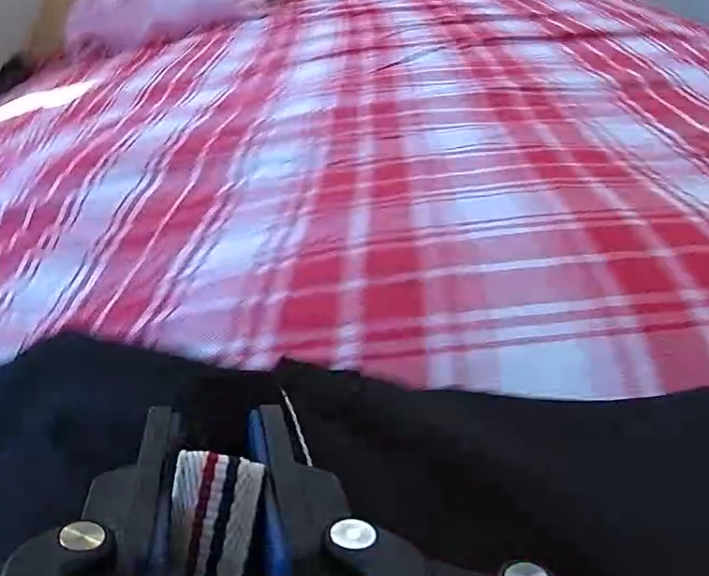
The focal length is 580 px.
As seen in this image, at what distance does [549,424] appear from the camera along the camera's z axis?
18.6 centimetres

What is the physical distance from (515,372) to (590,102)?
0.440 meters

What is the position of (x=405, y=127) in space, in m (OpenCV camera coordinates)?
(0.055, -0.157, 0.558)

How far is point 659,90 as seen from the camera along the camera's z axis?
57.1 centimetres

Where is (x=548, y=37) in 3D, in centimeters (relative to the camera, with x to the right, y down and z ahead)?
(32.1, -37.4, 80.1)

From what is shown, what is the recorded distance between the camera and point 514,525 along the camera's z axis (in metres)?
0.159

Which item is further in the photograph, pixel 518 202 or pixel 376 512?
pixel 518 202

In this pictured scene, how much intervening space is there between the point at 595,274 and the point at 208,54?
3.289 feet

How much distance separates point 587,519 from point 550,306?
121 millimetres

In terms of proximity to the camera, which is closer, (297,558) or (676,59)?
(297,558)

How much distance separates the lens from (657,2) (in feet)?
5.481

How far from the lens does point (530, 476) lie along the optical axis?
0.554ft

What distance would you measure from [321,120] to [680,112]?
0.394 metres

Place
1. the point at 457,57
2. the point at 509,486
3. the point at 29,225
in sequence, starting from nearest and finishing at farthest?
the point at 509,486 → the point at 29,225 → the point at 457,57

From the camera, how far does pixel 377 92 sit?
66.5 cm

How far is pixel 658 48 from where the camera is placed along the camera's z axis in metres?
0.713

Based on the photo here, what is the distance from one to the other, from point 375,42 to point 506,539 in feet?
2.861

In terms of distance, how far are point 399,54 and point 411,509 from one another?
75.4cm

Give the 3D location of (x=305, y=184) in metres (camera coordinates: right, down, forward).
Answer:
(-0.039, -0.087, 0.474)

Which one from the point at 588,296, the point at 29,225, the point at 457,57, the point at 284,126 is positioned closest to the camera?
the point at 588,296

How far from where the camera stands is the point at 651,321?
9.25 inches

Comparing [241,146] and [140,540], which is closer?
[140,540]

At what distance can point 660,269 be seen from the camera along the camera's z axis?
0.264 m
